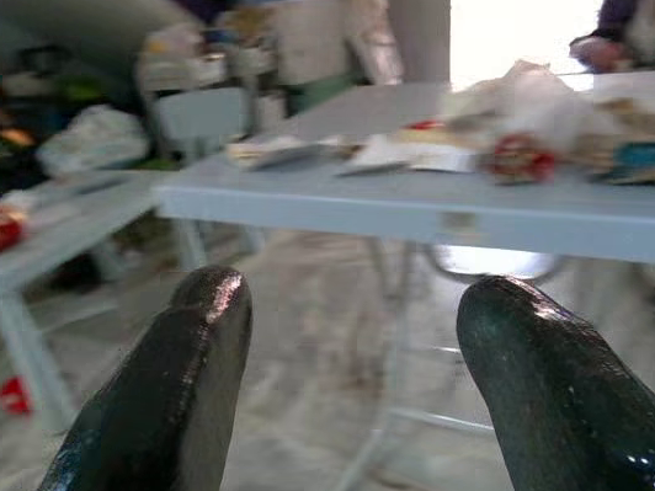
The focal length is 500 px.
[INFO] the surface at [453, 212] depth value: 19 inches
[INFO] camera range to the surface at [374, 204]: 20 inches
[INFO] camera depth of the surface at [525, 78]: 20 inches
[INFO] the surface at [453, 212]–the surface at [538, 138] distance: 5 inches
[INFO] nearer of the surface at [185, 379] and the surface at [538, 138]: The surface at [185, 379]
[INFO] the surface at [461, 135] depth (from camera): 23 inches
[INFO] depth reading for the surface at [372, 197]: 21 inches
[INFO] the surface at [525, 78] distance from the surface at [185, 379]: 21 inches
